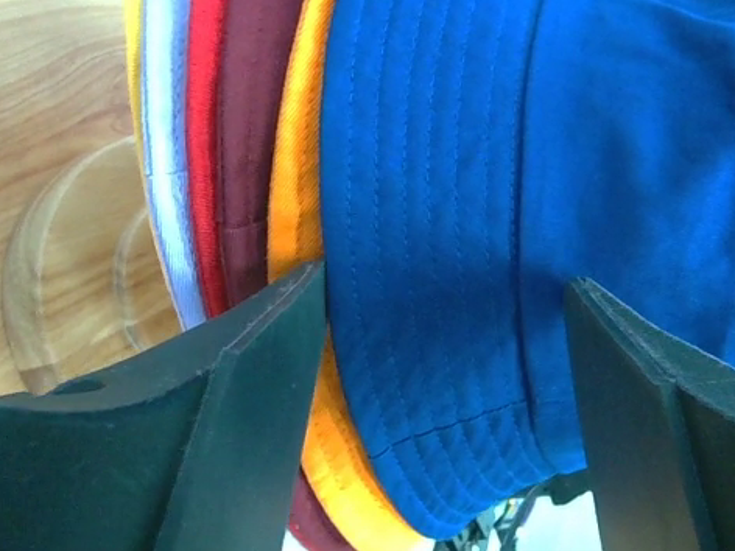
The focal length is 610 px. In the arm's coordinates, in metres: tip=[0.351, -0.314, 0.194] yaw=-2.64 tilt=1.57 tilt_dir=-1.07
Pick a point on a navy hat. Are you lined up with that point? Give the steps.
Navy hat: at (541, 125)
Going straight down, the gripper lands at: (445, 280)
Error right in the picture ≈ -0.012 m (as if seen from straight overhead; perspective puts the point's pixel right of the landing spot)
Error up in the picture ≈ 0.027 m
Picture right, in the arm's axes = (cos(yaw), sin(yaw)) = (cos(-2.64), sin(-2.64)) = (-0.877, -0.481)
Picture up, in the arm's axes = (-sin(yaw), cos(yaw)) = (0.481, -0.877)
Move = error right × picture right + error up × picture up = -0.012 × (-0.877, -0.481) + 0.027 × (0.481, -0.877) = (0.024, -0.018) m
Target = tip + move = (0.351, -0.314) + (0.024, -0.018) = (0.375, -0.332) m
Distance to move = √(0.024² + (-0.018)²) = 0.030 m
Lined up (within 0.02 m)? 0.030 ≥ 0.02, so no
